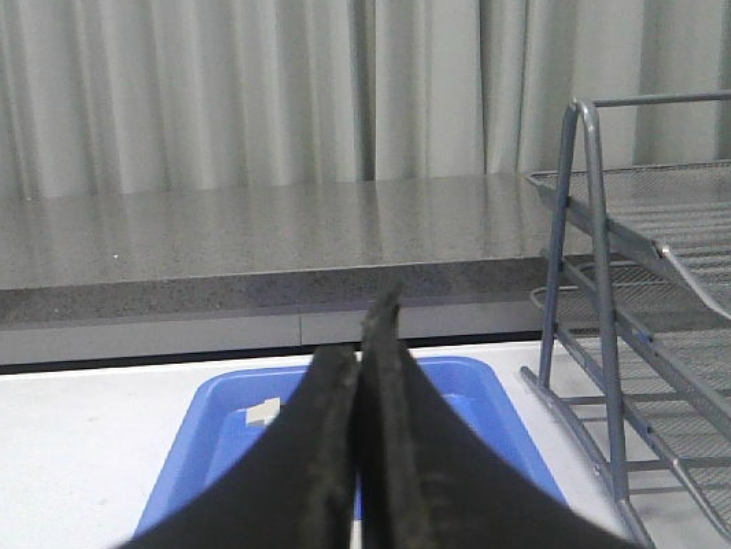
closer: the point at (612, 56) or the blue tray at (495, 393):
blue tray at (495, 393)
